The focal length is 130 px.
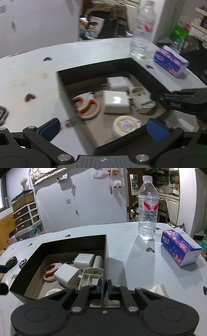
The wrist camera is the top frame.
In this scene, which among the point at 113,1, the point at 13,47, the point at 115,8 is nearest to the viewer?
the point at 13,47

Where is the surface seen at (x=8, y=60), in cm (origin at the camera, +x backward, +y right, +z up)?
(-36.6, -32.7, 8.3)

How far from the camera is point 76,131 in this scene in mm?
219

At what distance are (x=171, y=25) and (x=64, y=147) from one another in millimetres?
1988

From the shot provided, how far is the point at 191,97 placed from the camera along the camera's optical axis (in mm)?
179

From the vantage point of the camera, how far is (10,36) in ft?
2.652

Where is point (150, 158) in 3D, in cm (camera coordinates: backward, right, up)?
(-5.8, 2.5, -3.9)

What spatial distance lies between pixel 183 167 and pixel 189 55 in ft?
5.453

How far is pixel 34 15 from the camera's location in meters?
0.827

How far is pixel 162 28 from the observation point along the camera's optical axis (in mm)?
1567

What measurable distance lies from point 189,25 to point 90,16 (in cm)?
140.4

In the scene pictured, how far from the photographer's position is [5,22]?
2.352ft

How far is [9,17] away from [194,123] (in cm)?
121.7

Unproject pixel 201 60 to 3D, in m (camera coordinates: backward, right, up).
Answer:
(-1.190, 1.116, 0.278)

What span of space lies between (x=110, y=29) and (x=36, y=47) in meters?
0.716

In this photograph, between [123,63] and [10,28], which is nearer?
[123,63]

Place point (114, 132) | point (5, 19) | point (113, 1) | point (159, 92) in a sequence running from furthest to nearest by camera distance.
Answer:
point (113, 1) → point (5, 19) → point (159, 92) → point (114, 132)

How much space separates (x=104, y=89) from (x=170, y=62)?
26.4cm

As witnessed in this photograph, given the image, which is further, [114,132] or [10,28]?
[10,28]

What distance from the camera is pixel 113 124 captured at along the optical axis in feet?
0.823

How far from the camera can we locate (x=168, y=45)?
5.295 feet

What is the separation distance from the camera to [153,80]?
0.281m

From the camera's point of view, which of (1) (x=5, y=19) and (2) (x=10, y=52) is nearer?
(1) (x=5, y=19)
